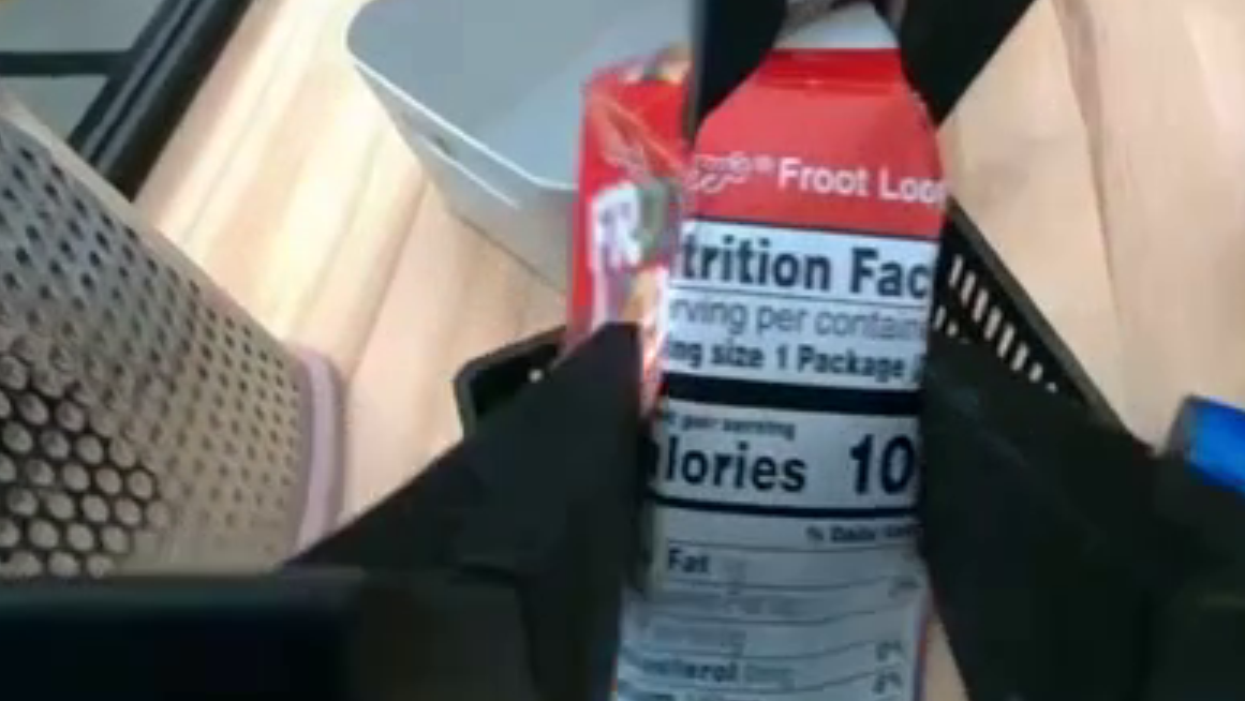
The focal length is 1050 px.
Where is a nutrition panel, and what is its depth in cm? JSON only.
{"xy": [773, 455], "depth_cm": 9.1}
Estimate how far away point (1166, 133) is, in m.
0.382
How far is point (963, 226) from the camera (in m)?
0.302
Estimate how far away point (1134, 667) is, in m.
0.060
